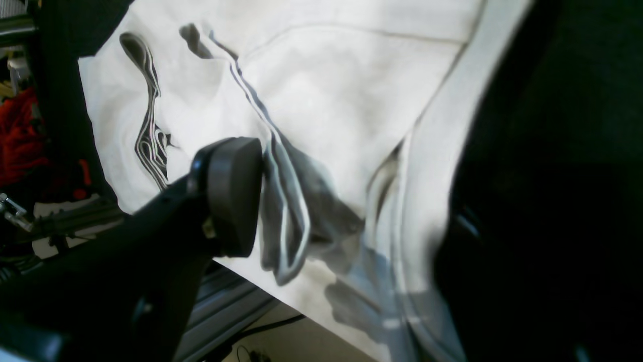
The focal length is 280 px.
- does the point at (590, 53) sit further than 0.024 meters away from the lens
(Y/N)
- Y.
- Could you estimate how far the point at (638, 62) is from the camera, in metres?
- From where the picture was taken, the point at (638, 62) is about 0.056 meters away.
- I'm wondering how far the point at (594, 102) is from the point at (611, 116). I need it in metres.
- Going straight from the point at (611, 116) to the point at (594, 102) covers 0.005 meters.
